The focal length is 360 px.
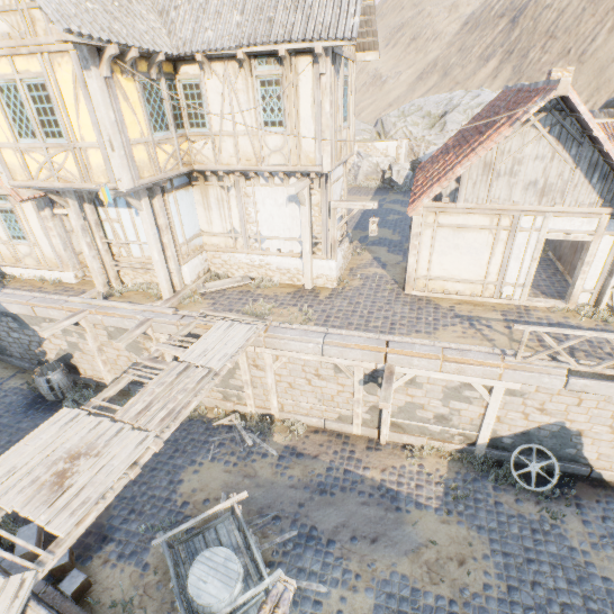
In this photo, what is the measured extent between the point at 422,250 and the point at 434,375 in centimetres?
428

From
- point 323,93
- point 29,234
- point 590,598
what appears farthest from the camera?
point 29,234

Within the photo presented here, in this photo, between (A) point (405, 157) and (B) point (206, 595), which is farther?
(A) point (405, 157)

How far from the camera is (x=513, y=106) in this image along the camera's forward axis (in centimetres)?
1024

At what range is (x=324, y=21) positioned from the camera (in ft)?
29.7

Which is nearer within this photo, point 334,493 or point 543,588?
point 543,588

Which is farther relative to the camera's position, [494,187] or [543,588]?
[494,187]

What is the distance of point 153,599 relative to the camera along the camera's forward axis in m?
7.63

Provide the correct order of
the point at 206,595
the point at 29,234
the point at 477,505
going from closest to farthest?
the point at 206,595
the point at 477,505
the point at 29,234

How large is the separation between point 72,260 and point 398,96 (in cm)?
7395

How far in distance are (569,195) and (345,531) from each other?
34.6ft

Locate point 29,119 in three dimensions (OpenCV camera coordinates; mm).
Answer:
(-6848, -4610, 9347)

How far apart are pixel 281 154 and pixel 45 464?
9.53 m

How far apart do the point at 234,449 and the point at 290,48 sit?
36.7ft

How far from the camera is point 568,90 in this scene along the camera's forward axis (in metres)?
7.99

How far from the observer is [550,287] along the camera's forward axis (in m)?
12.4

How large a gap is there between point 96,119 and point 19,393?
1077 centimetres

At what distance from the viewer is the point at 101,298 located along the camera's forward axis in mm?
12641

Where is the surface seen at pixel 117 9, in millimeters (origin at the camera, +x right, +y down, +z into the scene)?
(-4474, -7024, 8989)

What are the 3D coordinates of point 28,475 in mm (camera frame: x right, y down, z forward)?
(-4967, 3020, 6475)

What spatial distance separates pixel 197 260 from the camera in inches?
529

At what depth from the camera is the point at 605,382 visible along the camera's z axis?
812 cm

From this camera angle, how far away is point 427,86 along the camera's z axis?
66333mm
